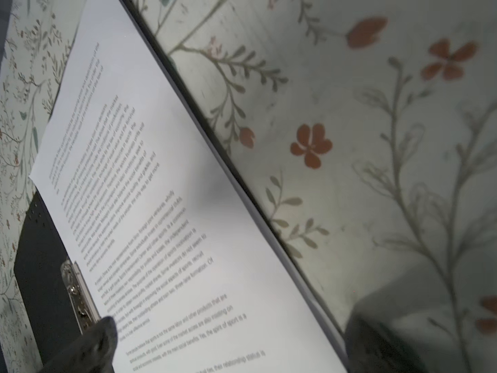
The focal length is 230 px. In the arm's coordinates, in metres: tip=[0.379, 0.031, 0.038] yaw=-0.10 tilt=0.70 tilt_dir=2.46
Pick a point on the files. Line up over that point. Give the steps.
Files: at (164, 212)
Where the gripper would land: (262, 298)
Offset right in the image ~ -0.072 m
Offset up in the image ~ 0.036 m
Image right, in the arm's axes = (cos(yaw), sin(yaw)) = (cos(-0.10), sin(-0.10)) = (0.995, -0.100)
Image up, in the arm's axes = (-sin(yaw), cos(yaw)) = (0.100, 0.995)
Move = offset right * image right + offset up * image up = -0.072 * (0.995, -0.100) + 0.036 * (0.100, 0.995) = (-0.068, 0.043) m
Goal = tip + move = (0.379, 0.031) + (-0.068, 0.043) = (0.311, 0.074) m
Distance to move = sqrt((-0.068)**2 + 0.043**2) = 0.080 m
Already lined up (within 0.02 m)? 0.080 >= 0.02, so no
